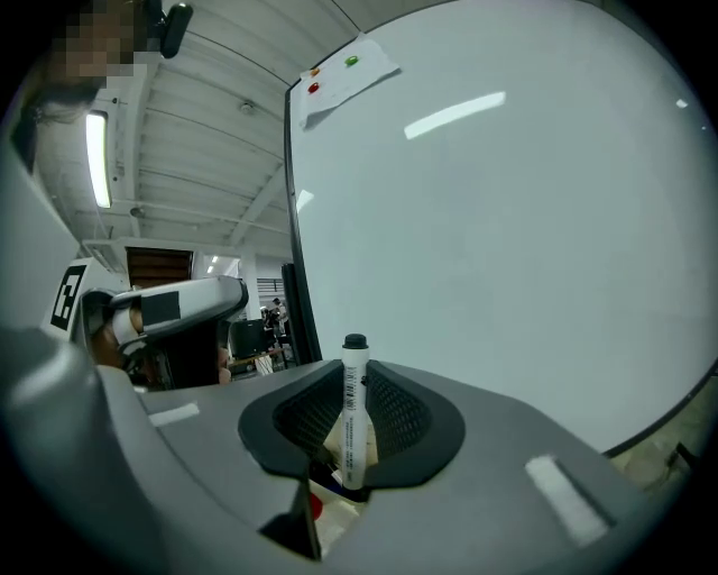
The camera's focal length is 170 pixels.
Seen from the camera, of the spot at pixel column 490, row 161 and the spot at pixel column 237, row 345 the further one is the spot at pixel column 237, row 345.
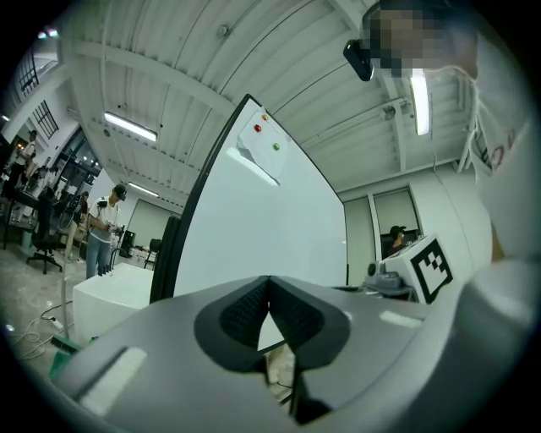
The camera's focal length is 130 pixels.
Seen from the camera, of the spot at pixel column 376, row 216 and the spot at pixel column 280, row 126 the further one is the spot at pixel column 376, row 216.
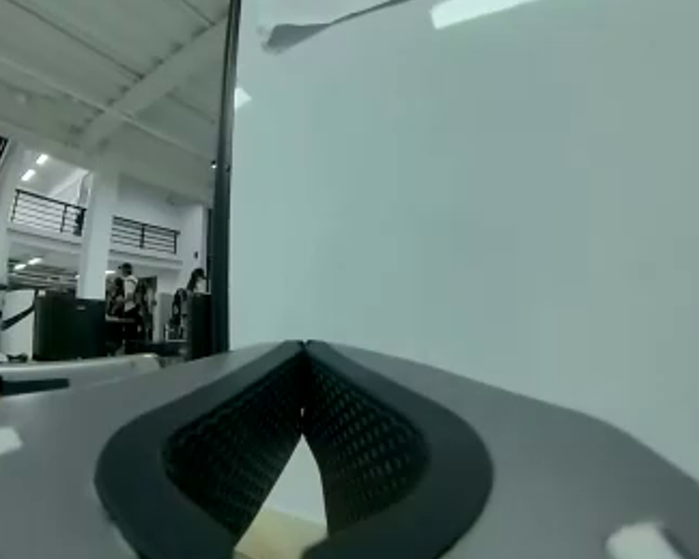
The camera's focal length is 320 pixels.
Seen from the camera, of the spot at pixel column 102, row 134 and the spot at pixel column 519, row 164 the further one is the spot at pixel column 102, row 134.
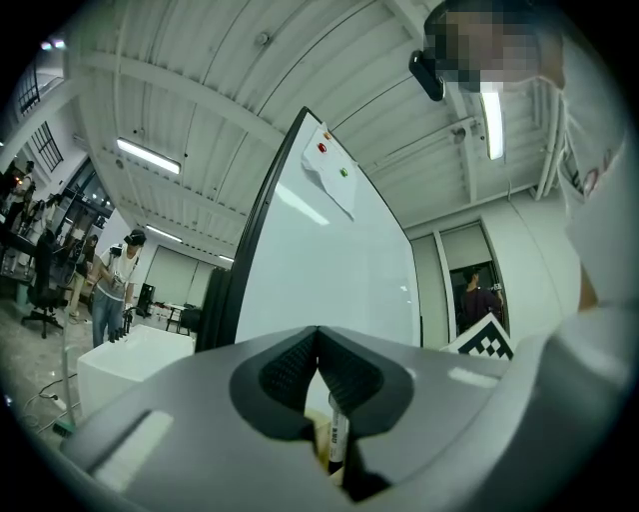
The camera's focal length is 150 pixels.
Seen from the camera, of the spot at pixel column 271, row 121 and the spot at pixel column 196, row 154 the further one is the spot at pixel column 196, row 154.
